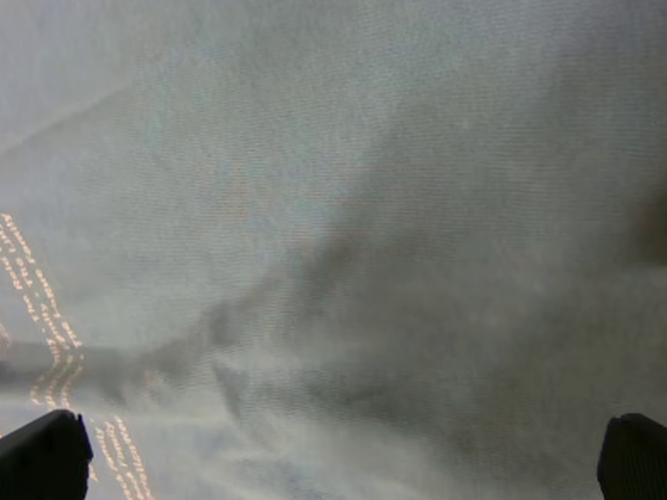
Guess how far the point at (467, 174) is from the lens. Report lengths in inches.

About 5.1 inches.

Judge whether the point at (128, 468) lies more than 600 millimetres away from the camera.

No.

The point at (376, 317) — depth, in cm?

About 15.4 centimetres.

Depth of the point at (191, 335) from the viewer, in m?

About 0.191 metres.

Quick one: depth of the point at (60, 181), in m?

About 0.194 metres.

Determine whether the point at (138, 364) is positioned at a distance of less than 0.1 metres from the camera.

No.

